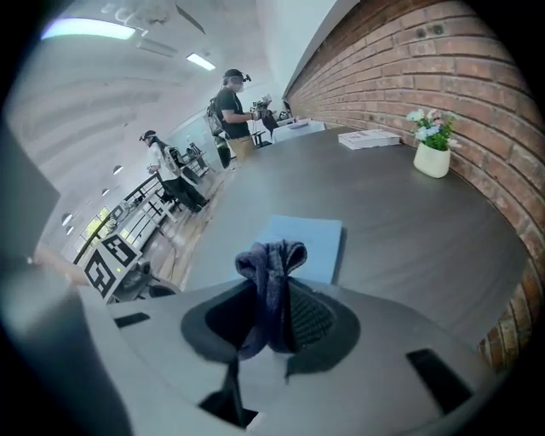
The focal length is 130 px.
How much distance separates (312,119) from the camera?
5.154 ft

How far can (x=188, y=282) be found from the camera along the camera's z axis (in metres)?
0.24

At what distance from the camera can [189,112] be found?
3262mm

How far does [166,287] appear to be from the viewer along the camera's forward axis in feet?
0.59

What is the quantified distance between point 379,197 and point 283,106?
434.6 centimetres

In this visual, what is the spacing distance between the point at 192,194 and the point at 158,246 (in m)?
1.18

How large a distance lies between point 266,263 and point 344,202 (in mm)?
239

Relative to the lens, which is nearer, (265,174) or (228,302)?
(228,302)

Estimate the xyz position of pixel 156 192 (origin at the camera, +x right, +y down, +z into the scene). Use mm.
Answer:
(-2622, -539, 2345)

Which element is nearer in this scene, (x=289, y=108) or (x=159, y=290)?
(x=159, y=290)

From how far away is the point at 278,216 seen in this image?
28.5 centimetres

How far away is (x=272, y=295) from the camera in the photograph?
91mm

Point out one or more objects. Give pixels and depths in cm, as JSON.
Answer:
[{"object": "blue notebook", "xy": [313, 242], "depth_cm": 20.5}, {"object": "bunched dark cloth", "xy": [272, 260], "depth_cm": 10.2}]

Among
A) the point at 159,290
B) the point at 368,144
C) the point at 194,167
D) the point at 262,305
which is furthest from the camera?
the point at 194,167

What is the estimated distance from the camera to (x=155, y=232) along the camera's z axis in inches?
93.27

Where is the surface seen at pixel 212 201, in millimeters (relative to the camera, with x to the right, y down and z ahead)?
(-1167, -283, 2434)

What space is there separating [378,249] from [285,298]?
0.17 m

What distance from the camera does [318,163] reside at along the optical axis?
0.44 meters
